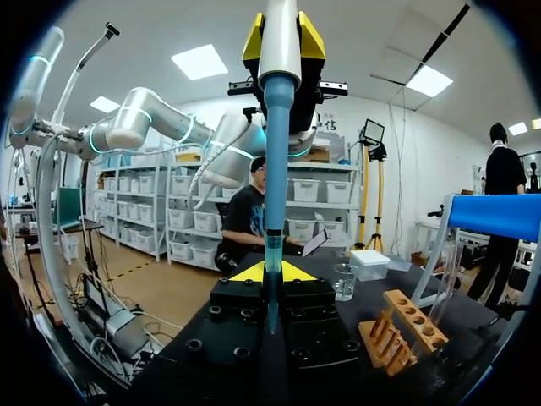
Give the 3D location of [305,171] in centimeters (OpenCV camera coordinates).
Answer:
(40.6, -33.8, 225.0)

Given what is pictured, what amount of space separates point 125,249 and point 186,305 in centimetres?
191.4

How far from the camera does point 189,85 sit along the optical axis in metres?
2.13

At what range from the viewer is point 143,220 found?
2093mm

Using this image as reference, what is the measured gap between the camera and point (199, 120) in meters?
2.56

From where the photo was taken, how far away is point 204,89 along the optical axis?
230.3cm

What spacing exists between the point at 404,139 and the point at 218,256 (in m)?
3.00

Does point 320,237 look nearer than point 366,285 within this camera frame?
No

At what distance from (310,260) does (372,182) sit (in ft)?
6.63

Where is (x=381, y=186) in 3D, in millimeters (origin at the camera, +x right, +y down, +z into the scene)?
(1251, -129, 1802)

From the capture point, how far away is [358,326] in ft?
0.82

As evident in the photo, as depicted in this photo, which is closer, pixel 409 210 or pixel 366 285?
pixel 366 285

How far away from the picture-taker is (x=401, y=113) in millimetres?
2175

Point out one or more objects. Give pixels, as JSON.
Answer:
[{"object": "test tube", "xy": [272, 250]}]

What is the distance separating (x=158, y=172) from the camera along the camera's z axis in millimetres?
2033

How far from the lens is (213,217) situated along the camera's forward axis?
1922 mm

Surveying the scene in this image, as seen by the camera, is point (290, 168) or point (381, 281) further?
point (290, 168)

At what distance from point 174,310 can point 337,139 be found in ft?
9.01
